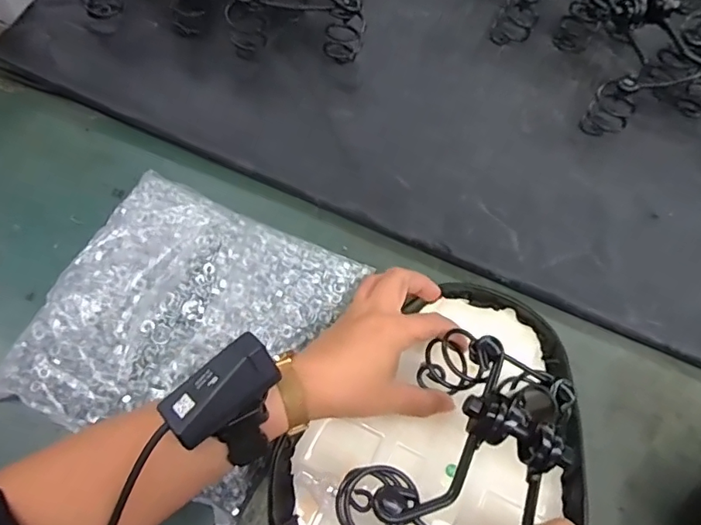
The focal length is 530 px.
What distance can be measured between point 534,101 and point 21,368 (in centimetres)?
59.5

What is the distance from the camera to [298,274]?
19.01 inches

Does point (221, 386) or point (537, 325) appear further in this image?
point (537, 325)

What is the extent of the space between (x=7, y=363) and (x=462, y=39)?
594mm

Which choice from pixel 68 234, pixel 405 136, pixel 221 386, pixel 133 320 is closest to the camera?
pixel 221 386

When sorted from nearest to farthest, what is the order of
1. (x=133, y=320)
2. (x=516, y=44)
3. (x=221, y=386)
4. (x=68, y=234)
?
(x=221, y=386) → (x=133, y=320) → (x=68, y=234) → (x=516, y=44)

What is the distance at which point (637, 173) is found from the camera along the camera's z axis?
58.2 centimetres

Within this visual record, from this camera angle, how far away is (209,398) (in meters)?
0.291

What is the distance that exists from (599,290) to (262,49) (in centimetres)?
44.2

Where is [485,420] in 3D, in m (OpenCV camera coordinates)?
(0.082, 0.096, 0.320)

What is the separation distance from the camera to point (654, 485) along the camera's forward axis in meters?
0.457

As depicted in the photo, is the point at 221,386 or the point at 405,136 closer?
the point at 221,386

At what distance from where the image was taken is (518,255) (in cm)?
52.9

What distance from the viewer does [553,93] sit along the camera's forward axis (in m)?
0.632

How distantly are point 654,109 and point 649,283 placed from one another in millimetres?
227

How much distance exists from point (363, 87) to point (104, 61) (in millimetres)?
290

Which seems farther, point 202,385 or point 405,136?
point 405,136

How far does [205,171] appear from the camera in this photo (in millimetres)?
563

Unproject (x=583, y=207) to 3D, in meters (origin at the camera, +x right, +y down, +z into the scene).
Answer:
(0.238, -0.055, 0.557)

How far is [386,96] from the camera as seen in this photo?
1.975ft

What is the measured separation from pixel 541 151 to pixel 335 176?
0.227m

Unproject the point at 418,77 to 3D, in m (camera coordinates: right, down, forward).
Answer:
(0.076, -0.209, 0.617)

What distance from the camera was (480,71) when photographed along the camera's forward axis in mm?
634
